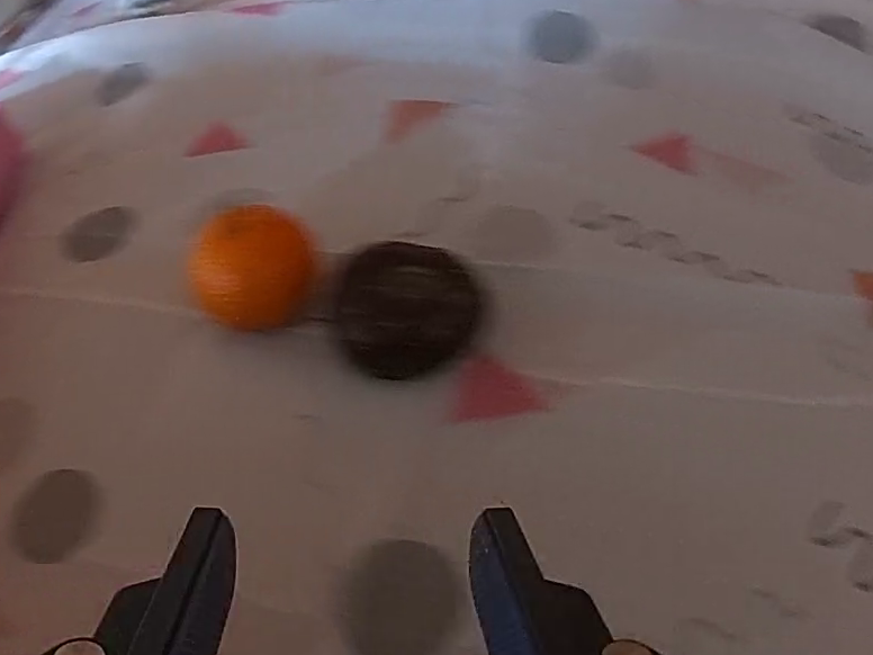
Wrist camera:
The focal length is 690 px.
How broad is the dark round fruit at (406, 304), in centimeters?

4.0 cm, roughly.

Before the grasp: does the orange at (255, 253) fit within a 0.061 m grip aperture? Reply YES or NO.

YES

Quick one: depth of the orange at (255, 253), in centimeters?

I'd estimate 19.4 cm.

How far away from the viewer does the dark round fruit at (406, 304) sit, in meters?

Maybe 0.185 m.

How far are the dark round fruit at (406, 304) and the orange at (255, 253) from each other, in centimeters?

About 4.5 cm, straight-line.

